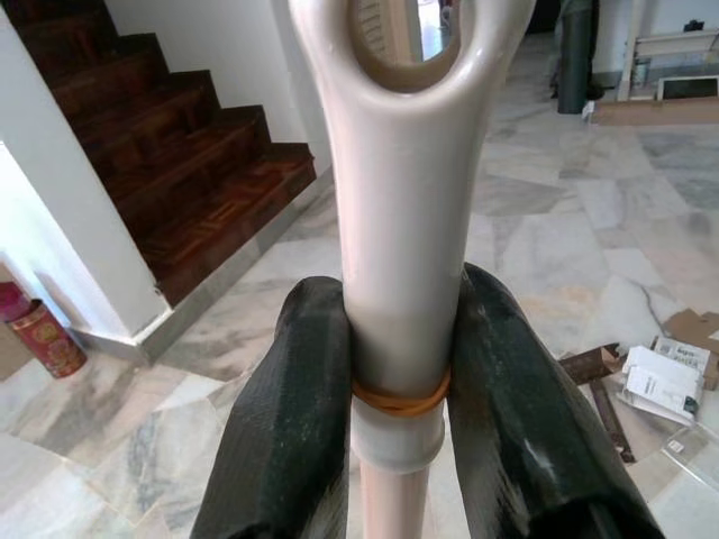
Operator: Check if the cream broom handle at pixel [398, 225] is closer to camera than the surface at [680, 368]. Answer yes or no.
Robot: yes
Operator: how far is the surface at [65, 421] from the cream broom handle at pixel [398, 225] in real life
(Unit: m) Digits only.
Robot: 1.459
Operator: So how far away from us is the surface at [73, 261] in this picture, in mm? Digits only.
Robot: 1145
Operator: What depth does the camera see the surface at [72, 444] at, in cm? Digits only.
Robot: 114.4
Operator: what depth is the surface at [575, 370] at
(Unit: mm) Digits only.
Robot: 983
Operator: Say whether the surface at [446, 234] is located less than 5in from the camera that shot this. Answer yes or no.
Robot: yes
